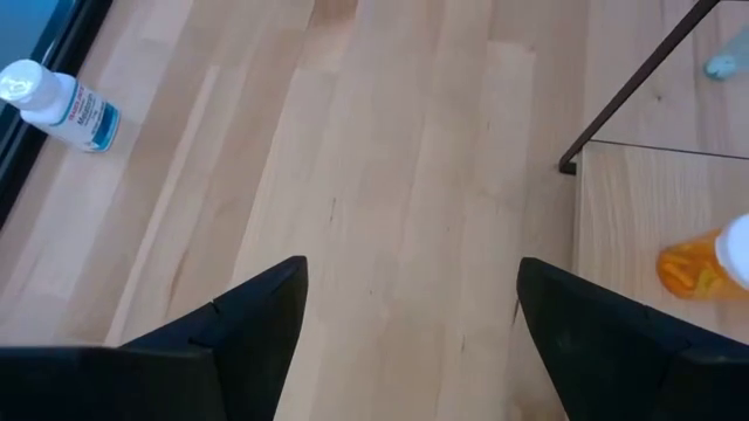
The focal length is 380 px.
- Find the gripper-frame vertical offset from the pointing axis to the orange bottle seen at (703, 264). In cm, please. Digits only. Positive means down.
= 4.7
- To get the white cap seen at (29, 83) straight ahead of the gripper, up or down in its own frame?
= up
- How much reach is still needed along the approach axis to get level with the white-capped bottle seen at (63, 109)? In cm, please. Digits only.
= 24.4
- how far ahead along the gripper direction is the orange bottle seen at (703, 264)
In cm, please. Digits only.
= 9.9
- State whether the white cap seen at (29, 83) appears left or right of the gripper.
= left
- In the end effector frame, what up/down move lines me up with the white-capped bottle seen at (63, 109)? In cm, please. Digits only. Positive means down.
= -3.0
